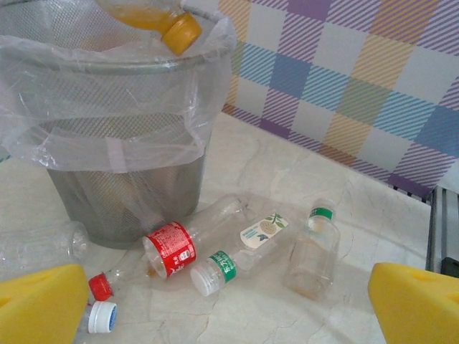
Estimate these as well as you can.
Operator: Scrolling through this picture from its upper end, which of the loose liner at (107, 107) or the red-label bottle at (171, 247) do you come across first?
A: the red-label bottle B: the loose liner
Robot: B: the loose liner
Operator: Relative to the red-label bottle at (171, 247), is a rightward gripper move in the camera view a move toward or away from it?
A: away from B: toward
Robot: A: away from
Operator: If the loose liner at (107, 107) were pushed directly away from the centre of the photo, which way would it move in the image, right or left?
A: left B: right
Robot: A: left
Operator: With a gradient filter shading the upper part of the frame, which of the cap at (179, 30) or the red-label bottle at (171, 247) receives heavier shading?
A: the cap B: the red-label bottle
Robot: A: the cap
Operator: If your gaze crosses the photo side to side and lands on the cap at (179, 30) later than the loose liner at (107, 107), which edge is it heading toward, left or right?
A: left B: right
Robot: B: right
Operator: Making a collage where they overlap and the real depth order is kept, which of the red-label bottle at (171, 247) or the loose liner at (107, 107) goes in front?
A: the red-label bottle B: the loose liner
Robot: B: the loose liner
